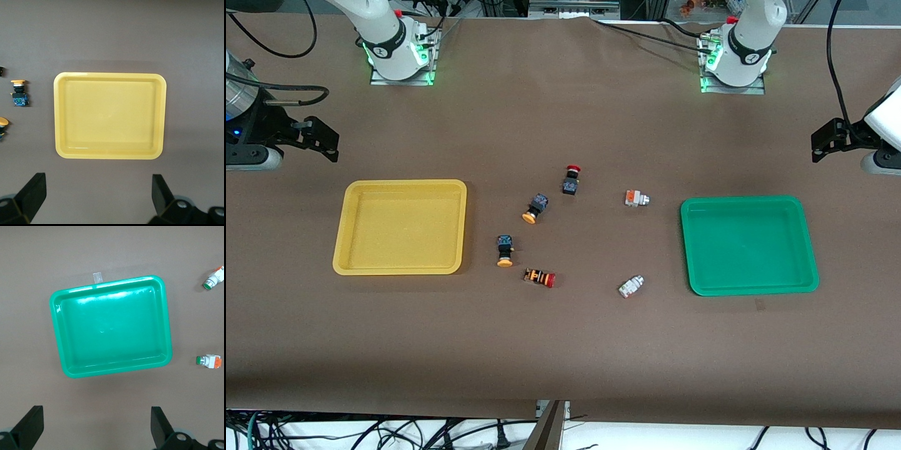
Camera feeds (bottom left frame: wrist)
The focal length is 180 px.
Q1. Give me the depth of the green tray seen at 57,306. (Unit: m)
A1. 0.551

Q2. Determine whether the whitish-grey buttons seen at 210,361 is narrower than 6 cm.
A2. Yes.

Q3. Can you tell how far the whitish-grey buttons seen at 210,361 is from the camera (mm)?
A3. 553

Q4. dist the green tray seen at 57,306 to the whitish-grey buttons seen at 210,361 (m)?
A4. 0.495

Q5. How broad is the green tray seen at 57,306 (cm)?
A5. 34.3

